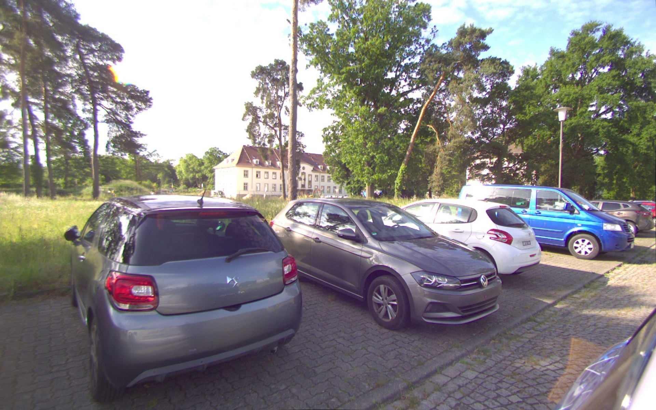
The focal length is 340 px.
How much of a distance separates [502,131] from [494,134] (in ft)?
7.17

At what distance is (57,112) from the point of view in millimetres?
38895

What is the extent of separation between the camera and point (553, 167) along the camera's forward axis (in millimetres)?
42768

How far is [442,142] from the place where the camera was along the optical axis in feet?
125

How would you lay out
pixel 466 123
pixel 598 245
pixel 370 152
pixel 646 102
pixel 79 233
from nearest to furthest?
1. pixel 79 233
2. pixel 598 245
3. pixel 466 123
4. pixel 370 152
5. pixel 646 102

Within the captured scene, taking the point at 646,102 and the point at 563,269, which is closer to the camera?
the point at 563,269

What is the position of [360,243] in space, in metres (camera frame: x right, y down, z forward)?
(0.48, 0.53, 4.41)

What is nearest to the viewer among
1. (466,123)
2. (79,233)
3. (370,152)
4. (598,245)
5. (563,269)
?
(79,233)

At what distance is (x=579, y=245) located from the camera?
9288mm

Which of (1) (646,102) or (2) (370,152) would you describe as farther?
(1) (646,102)

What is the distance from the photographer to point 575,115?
48912 millimetres

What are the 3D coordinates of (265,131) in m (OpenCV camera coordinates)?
(-9.03, -10.42, 52.48)

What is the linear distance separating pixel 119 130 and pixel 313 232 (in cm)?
4286

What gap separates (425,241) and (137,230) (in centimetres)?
322

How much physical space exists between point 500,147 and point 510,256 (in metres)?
45.6

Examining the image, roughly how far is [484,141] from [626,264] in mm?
39409

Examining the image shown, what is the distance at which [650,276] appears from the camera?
22.7ft

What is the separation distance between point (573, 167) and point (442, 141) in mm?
23959

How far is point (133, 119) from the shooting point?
1638 inches

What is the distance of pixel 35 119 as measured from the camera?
4067cm

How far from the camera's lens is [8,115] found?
3941 centimetres

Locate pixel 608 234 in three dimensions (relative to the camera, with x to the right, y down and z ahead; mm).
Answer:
(7427, 851, 8838)
